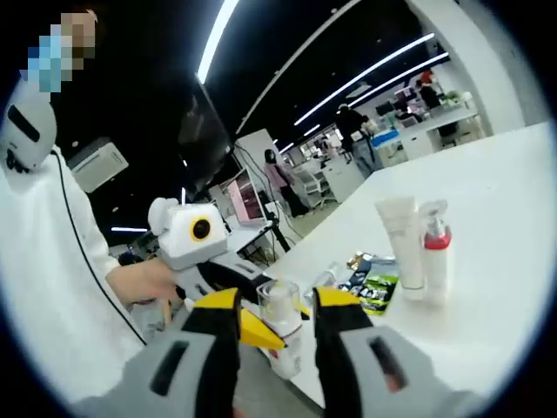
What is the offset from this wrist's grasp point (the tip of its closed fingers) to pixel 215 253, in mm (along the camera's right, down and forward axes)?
(-83, -2, 73)

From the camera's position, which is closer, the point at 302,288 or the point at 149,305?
the point at 302,288

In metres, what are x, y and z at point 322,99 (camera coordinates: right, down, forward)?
(1.304, -3.093, 4.444)

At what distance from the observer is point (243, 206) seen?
0.859 metres

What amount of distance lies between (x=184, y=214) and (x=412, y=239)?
0.272 m

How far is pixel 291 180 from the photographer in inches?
147.35

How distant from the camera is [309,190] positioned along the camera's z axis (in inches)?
142.85

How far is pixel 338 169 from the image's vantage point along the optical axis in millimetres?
2829

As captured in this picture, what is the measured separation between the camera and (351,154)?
7.767 ft

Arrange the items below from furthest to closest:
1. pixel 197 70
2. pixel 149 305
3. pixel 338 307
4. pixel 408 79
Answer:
pixel 408 79 → pixel 197 70 → pixel 149 305 → pixel 338 307

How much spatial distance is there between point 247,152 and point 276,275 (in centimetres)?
456.3

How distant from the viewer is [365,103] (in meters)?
4.394

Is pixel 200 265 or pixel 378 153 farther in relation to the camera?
pixel 378 153

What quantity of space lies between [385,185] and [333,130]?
14.697ft

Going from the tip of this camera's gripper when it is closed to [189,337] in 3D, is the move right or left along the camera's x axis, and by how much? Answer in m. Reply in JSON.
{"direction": "left", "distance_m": 0.045}

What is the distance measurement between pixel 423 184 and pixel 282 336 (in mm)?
726

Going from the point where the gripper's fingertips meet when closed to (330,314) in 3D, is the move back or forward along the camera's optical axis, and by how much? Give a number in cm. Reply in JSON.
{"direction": "back", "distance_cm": 5.7}

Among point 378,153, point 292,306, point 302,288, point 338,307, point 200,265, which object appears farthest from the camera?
point 378,153

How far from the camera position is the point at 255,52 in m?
1.903

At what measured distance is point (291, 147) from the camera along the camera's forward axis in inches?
212.85

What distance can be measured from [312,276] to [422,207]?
0.360 metres

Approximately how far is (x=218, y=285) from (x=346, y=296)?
165 mm

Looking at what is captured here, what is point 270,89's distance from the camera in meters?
3.193

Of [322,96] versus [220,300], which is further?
[322,96]

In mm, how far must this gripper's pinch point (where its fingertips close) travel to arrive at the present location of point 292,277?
419

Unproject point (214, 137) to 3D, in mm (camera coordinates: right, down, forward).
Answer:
(-216, -246, 576)

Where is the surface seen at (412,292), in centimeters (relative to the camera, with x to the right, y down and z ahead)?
(21.5, 13.4, 20.8)
